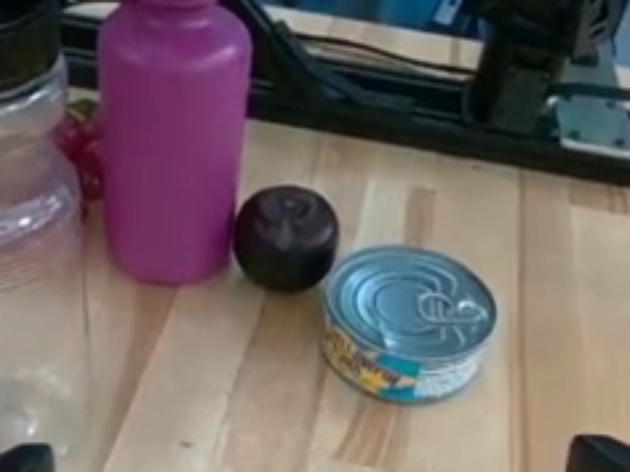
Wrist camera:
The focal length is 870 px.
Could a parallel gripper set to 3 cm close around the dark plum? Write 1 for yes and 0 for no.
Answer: 0
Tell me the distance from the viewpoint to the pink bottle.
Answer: 40 cm.
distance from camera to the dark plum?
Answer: 45 cm.
